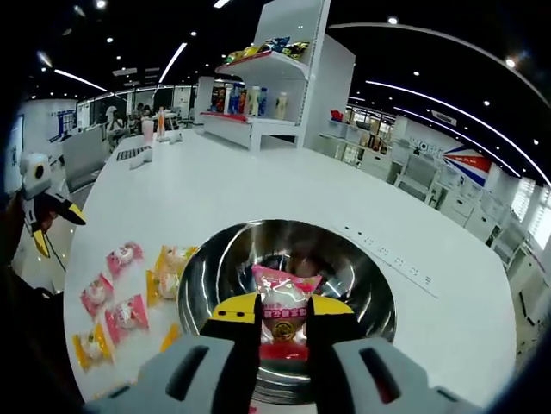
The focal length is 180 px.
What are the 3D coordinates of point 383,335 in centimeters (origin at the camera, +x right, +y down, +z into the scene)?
(8.3, 10.7, 10.6)

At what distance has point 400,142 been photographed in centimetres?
166.6

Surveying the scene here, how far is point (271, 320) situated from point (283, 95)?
3.640 ft

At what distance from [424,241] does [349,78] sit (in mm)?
3543

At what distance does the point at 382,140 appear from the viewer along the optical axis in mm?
2014

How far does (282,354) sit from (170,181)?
0.536 metres

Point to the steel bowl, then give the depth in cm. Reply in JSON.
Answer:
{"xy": [215, 267], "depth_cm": 15.9}

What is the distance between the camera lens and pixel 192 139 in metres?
1.016

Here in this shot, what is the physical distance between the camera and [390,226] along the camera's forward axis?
1.442ft

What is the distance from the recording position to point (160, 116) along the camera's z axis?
1005 millimetres

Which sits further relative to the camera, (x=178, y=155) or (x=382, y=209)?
(x=178, y=155)

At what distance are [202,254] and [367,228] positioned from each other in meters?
0.379

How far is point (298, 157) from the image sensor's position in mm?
900

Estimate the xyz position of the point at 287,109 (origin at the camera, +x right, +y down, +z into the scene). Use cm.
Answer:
(2.7, -60.1, 100.3)

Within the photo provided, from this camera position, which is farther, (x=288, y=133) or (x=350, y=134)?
(x=350, y=134)

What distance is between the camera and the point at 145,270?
0.206 meters

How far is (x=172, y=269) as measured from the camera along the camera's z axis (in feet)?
0.686

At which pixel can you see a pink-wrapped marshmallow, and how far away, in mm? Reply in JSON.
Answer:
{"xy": [285, 309], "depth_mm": 94}

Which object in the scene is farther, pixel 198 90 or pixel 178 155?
pixel 198 90
